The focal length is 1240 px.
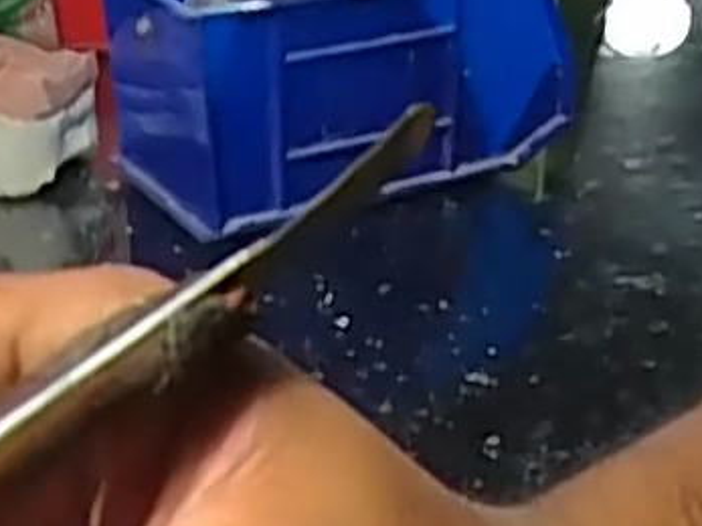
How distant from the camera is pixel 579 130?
538mm

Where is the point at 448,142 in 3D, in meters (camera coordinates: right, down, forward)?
(0.039, -0.049, 0.504)

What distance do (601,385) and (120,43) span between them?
0.851 feet

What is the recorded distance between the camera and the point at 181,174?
1.812ft

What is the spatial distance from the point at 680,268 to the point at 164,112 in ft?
0.773

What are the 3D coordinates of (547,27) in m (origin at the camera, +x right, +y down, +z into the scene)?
(0.079, -0.095, 0.509)

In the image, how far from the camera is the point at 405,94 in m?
0.484

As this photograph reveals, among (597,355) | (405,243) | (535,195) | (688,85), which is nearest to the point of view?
(597,355)

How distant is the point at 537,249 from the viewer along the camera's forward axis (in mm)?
449

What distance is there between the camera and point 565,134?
20.87 inches

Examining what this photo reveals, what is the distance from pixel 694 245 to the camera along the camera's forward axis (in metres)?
0.455

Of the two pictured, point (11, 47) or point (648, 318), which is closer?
point (648, 318)

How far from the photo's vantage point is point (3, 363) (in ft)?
0.448

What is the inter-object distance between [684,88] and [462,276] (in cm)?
25.7

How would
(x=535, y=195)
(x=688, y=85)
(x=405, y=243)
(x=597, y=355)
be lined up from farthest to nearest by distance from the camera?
(x=688, y=85)
(x=535, y=195)
(x=405, y=243)
(x=597, y=355)

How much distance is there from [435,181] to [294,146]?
0.065m

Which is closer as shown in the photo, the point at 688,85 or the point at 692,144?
the point at 692,144

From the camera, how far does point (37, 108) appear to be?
496 mm

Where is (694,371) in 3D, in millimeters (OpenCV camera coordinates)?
(101, 32, 369)

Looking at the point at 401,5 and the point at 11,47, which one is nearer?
the point at 401,5

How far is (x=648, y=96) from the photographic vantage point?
0.612 meters

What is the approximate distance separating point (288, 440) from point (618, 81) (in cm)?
53.4

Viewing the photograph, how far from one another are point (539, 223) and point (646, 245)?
0.041 m
